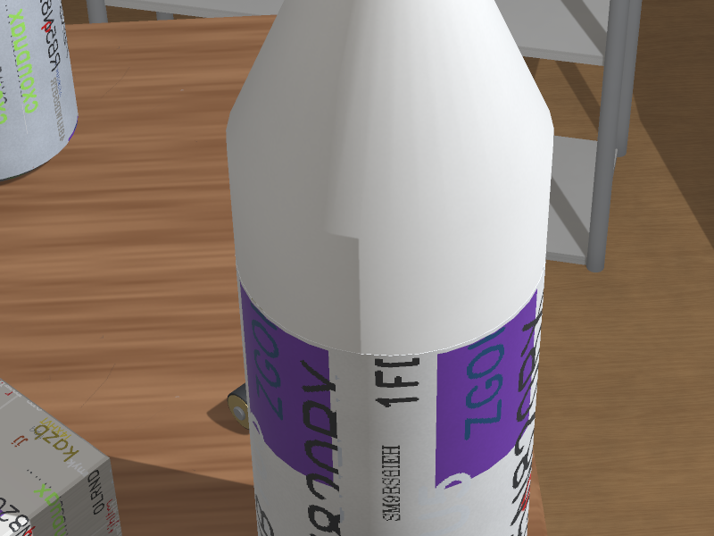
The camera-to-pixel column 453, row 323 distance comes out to 43.8 centimetres.
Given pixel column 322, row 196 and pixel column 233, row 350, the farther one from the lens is pixel column 233, row 350.
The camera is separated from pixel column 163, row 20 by 79.3 centimetres.
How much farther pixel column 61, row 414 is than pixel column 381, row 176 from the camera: 22.2 centimetres.
